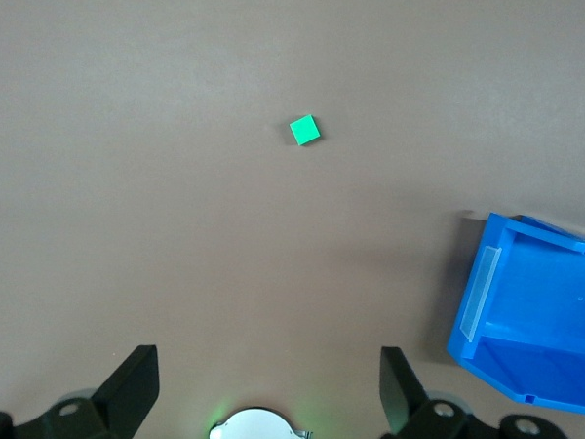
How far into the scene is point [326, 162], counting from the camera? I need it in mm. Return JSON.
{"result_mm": 609}
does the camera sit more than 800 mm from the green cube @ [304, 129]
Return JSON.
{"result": false}
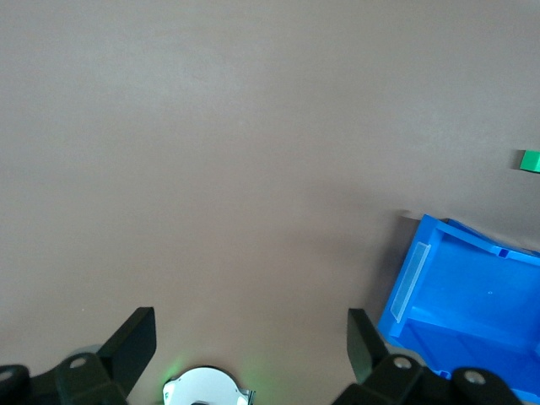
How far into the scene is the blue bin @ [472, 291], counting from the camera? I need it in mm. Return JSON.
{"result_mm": 650}
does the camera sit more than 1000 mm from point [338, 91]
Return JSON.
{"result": false}
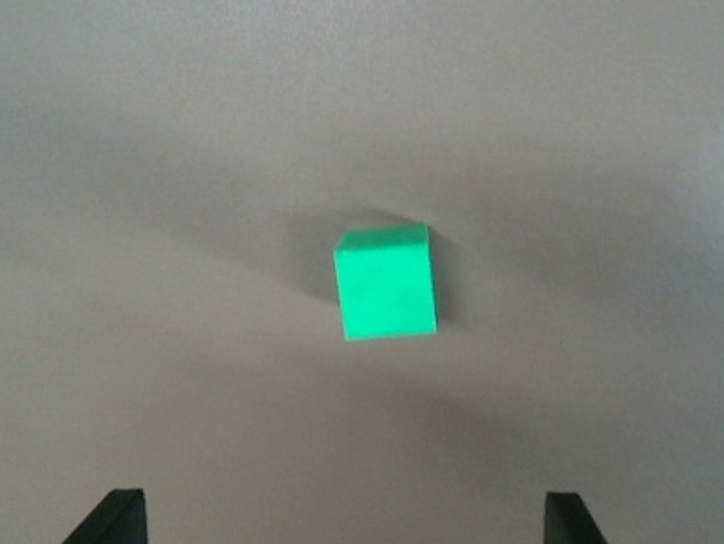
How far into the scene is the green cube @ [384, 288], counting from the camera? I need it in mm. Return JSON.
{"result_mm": 243}
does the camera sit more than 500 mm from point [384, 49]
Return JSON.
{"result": false}
